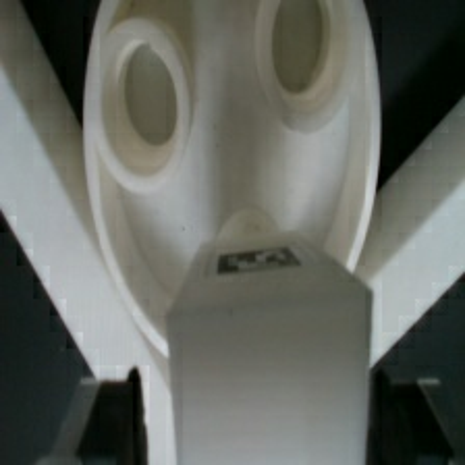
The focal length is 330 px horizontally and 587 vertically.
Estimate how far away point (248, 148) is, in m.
0.14
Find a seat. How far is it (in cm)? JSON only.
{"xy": [208, 198], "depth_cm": 13.9}
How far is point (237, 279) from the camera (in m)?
0.07
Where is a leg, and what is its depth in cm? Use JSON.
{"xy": [266, 343], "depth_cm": 5.9}
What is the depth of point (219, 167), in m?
0.14
